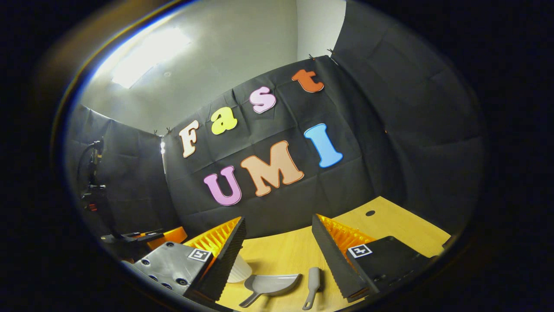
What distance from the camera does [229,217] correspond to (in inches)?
33.27

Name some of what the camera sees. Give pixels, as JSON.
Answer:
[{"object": "small grey broom", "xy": [312, 286]}, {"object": "dustpan", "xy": [270, 284]}]
